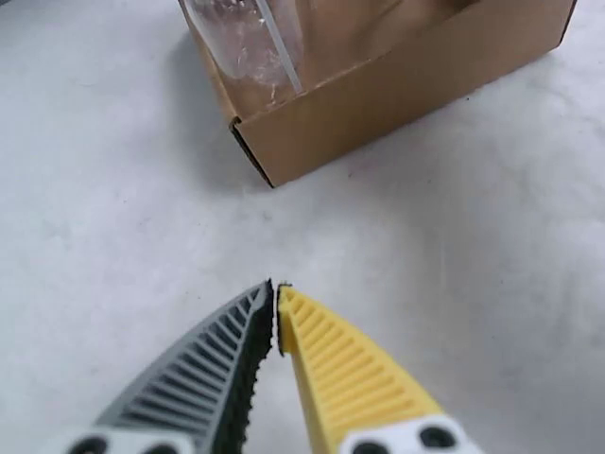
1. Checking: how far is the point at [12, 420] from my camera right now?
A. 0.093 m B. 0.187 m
B. 0.187 m
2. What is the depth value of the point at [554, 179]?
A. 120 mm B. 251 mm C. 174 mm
C. 174 mm
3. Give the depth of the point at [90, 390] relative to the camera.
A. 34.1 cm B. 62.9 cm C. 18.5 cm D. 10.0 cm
C. 18.5 cm
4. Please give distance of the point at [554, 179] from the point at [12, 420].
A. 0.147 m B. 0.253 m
B. 0.253 m
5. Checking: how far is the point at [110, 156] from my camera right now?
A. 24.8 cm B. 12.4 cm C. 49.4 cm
A. 24.8 cm
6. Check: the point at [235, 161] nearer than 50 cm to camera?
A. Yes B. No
A. Yes
